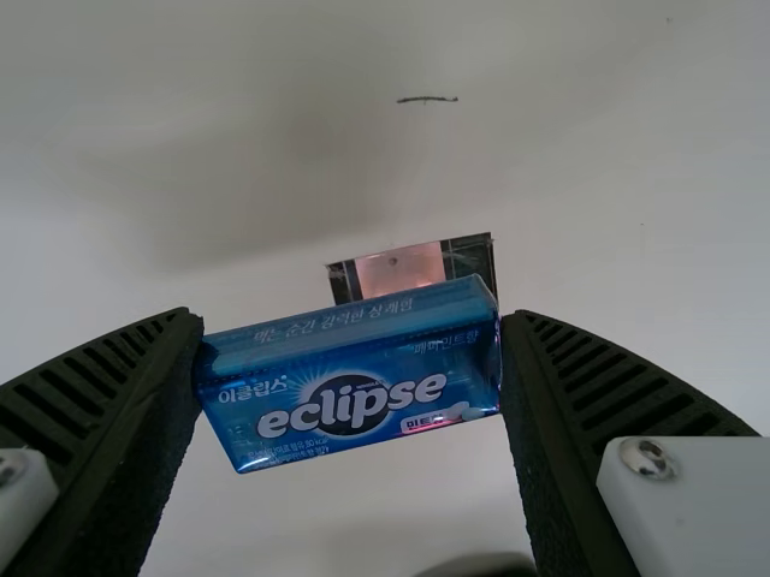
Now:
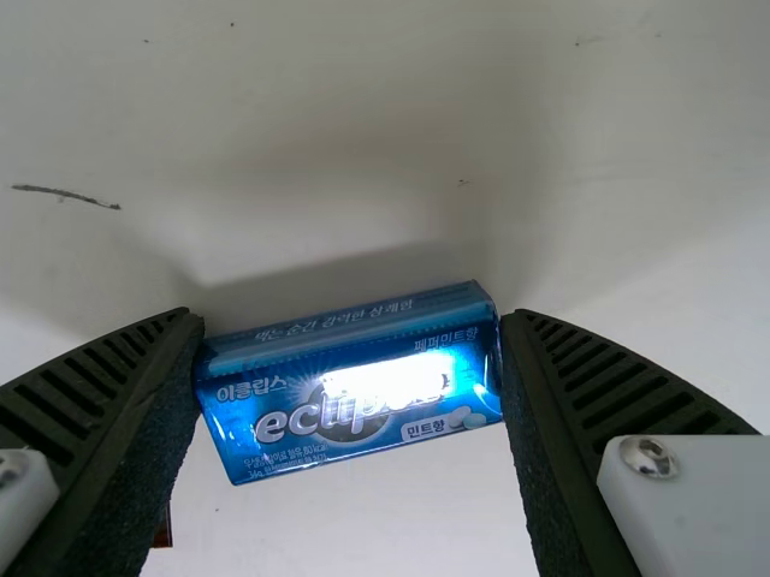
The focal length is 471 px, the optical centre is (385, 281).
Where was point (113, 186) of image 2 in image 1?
[457, 83]
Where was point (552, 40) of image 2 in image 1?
out of view
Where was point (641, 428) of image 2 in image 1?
on the gripper
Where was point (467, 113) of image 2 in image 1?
out of view
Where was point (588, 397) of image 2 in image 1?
on the gripper
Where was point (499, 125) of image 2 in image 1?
out of view
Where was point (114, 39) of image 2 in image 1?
out of view
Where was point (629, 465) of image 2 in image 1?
on the gripper
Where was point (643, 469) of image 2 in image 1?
on the gripper
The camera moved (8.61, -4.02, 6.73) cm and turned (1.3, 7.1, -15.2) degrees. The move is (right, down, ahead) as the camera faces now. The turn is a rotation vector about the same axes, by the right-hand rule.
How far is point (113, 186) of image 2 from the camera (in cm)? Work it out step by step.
Same point in image 1: (457, 83)
Lens distortion: small
Without the rotation = (457, 83) rotated by (-1.3, -7.1, 15.2) degrees = (445, 116)
Parallax in x = 445 - 113 = 332 px
Pixels from centre = 445 - 385 = 60 px
Depth = (focal length * move right - pixels from centre * move ahead) / parallax = (471 * 8.61 - 60 * 6.73) / 332 = (4055.31 - 403.8) / 332 = 3651.51 / 332 = 11.0 cm
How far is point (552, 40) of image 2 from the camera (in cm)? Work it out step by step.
Same point in image 1: out of view, so can't triangulate
Depth by eye: about 10.9 cm
